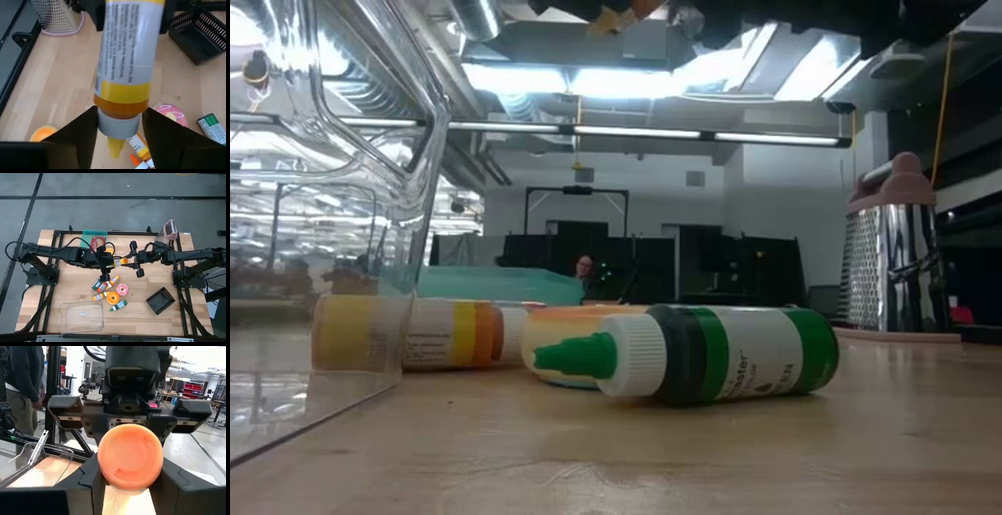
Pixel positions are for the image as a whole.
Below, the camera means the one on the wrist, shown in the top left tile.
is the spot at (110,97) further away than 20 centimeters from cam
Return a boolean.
false
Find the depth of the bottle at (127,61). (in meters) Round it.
0.08 meters
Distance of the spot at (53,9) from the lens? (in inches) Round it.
18 inches
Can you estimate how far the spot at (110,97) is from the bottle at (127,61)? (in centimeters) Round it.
2 centimeters
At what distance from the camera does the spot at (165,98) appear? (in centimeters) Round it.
39 centimeters
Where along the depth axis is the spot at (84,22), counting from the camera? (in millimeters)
539 millimeters
